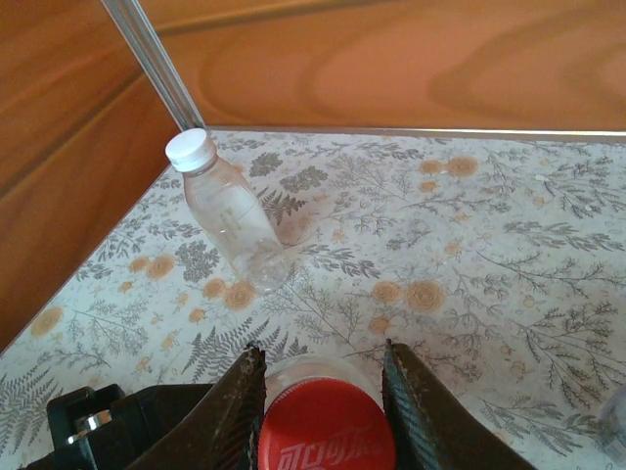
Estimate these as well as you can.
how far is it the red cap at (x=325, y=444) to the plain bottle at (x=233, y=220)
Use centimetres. 30.6
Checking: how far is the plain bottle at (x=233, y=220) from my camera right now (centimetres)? 36.8
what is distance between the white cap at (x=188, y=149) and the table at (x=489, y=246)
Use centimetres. 32.0
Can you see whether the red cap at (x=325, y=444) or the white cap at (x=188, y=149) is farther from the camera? white cap
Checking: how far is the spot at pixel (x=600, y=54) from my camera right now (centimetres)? 43.9
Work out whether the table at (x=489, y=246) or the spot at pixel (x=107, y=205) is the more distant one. spot at pixel (x=107, y=205)
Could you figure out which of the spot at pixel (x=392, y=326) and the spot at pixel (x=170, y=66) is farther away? spot at pixel (x=170, y=66)
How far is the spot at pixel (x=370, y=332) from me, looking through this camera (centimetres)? 38.4
